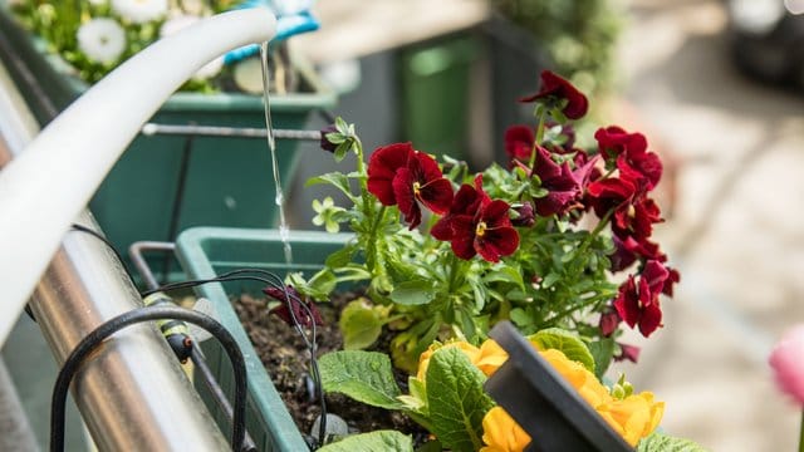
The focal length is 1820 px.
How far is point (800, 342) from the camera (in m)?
0.946
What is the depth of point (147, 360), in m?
0.842
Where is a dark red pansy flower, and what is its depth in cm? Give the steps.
Location: (478, 225)
Opposite edges: (451, 207), (515, 250)
Apparent size = √((515 − 451)² + (250 − 207)²) = 77 px
Real size ≈ 4.6 cm
Distance from the camera = focal length × real size ÷ apparent size = 1820 × 4.6 ÷ 77 = 108.7 cm
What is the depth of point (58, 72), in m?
1.603
